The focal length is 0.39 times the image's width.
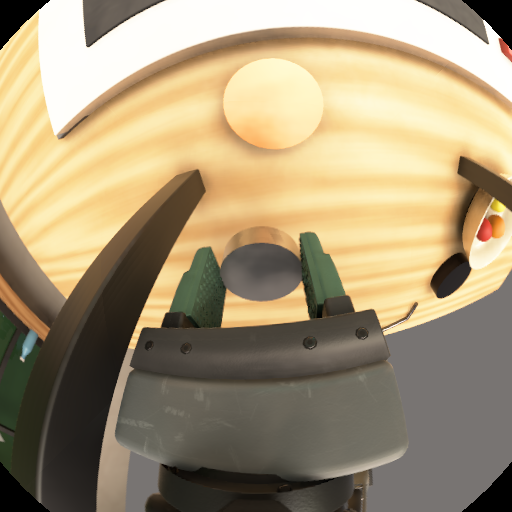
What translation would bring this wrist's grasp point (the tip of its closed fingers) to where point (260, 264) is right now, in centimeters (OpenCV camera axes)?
(0.1, 0.1, -0.7)

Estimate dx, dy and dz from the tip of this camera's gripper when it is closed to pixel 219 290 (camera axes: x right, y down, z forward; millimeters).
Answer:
(-26, 19, -5)

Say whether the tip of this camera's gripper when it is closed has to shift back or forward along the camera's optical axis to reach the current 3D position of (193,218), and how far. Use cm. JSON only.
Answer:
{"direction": "forward", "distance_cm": 7.6}

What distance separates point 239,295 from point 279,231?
56 millimetres

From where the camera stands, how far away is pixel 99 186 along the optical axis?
175 millimetres

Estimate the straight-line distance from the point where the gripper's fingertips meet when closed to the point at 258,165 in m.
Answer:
0.096

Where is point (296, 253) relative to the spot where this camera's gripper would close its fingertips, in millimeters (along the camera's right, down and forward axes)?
(23, -5, -9)

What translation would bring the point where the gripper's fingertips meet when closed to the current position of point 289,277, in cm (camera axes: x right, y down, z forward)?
(2.0, 1.1, 0.1)

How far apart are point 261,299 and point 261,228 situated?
5.6cm

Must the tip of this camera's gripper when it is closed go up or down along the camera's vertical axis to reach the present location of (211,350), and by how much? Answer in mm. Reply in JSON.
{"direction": "down", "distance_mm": 28}

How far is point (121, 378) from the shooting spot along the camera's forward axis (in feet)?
4.347

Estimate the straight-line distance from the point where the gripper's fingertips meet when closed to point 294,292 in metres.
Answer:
0.169

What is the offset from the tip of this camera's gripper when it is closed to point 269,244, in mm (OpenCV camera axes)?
(6, -11, -17)

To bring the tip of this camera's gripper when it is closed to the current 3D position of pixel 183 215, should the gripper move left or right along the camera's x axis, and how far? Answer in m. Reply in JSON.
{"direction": "left", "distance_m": 0.054}

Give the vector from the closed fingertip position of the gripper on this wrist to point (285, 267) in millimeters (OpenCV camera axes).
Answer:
(17, 3, -5)

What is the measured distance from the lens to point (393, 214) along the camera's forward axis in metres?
0.194

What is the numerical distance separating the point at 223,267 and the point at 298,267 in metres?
0.049

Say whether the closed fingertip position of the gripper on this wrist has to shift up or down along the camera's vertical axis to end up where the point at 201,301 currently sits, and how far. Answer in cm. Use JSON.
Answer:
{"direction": "down", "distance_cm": 2.0}

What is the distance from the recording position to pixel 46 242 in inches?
9.02

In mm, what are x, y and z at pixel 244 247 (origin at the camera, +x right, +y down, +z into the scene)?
(-7, -5, 116)
